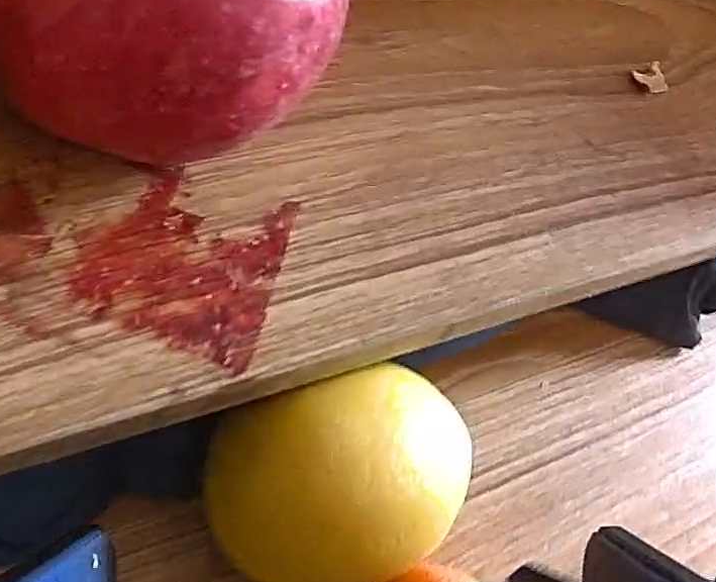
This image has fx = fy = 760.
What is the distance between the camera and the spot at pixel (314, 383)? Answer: 15.5 centimeters
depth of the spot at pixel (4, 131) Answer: 14.2 centimeters
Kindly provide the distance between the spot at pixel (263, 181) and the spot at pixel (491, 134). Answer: 6.2 centimeters
